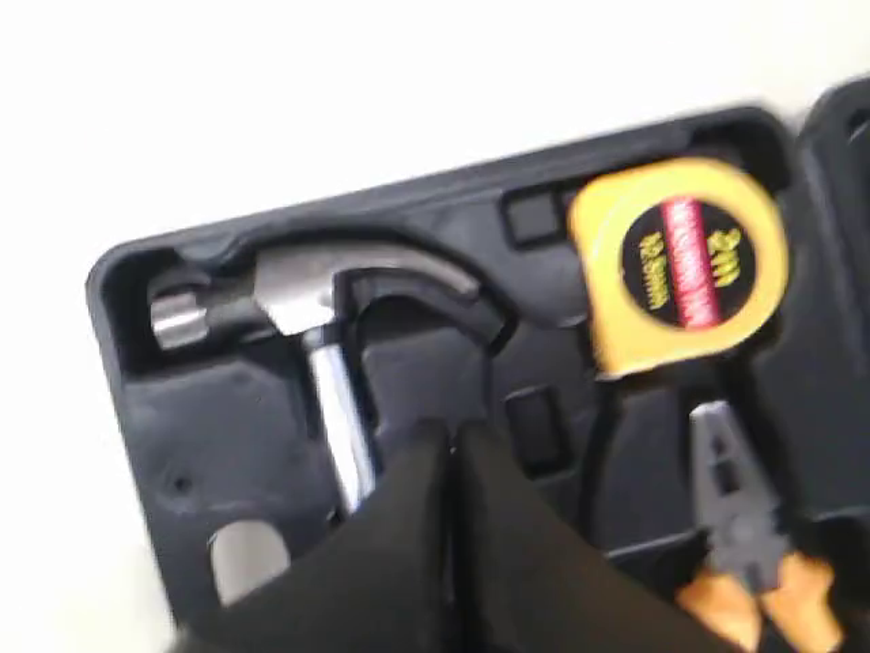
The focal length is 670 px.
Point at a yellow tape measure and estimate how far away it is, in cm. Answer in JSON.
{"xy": [680, 260], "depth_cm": 18.9}
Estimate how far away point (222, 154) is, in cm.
21.8
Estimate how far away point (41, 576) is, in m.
0.216
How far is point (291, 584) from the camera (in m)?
0.065
